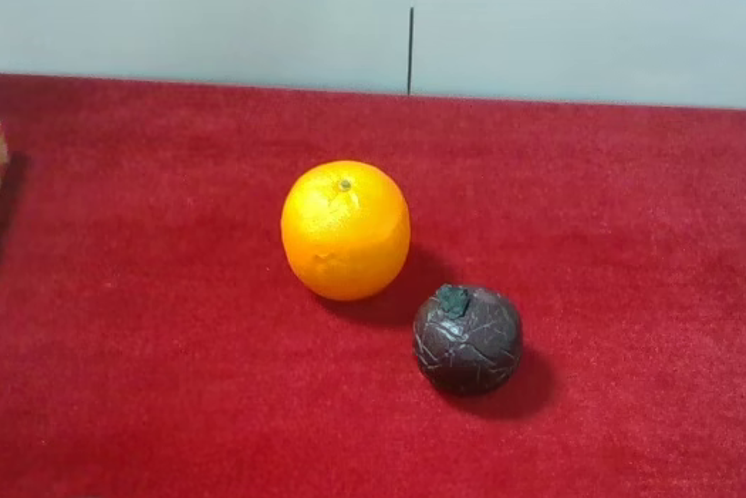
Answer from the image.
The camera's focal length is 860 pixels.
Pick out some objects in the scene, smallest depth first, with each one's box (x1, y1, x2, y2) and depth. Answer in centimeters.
dark purple mangosteen: [413, 285, 523, 396], 43.6 cm
orange fruit: [281, 161, 411, 300], 46.2 cm

